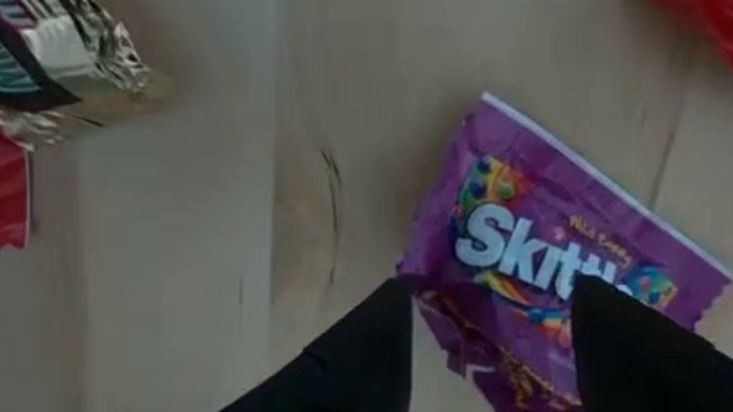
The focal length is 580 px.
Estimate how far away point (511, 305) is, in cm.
12.9
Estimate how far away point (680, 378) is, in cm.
6.6
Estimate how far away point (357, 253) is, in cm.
13.9
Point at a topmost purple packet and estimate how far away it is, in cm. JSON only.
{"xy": [527, 223], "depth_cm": 12.9}
